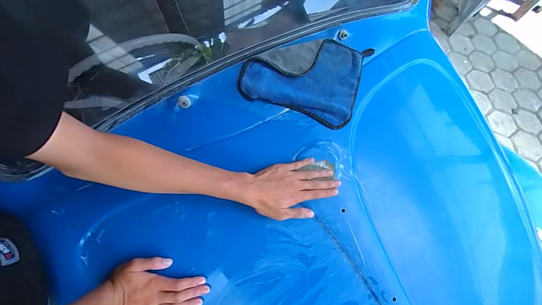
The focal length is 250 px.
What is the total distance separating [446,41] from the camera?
5.925ft

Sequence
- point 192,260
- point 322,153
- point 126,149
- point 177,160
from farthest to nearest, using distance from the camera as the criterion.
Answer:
point 322,153
point 192,260
point 177,160
point 126,149

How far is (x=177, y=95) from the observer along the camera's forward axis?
516mm

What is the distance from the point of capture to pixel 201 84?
529 millimetres

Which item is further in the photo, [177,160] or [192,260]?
[192,260]

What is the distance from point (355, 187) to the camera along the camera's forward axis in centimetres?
50.9

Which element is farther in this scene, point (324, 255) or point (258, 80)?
point (258, 80)

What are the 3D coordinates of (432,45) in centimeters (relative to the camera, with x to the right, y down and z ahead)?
(43.9, -29.0, 68.7)

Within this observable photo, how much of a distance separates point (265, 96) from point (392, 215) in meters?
0.356

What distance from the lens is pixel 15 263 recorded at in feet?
1.328

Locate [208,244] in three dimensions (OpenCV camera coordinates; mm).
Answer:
(-117, 170, 469)

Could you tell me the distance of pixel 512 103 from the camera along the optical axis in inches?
63.89

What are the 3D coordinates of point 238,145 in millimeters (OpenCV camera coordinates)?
(-66, -14, 507)

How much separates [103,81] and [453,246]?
2.860ft

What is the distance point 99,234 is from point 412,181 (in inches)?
25.25

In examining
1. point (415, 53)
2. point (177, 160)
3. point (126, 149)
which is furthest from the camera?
point (415, 53)

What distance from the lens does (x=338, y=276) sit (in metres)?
0.470

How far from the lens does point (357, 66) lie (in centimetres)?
58.4

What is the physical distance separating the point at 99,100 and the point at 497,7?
2552 millimetres

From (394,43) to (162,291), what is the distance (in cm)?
74.8

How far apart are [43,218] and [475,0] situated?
2.269 metres

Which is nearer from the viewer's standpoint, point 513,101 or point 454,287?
point 454,287

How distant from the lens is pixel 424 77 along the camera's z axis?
25.19 inches
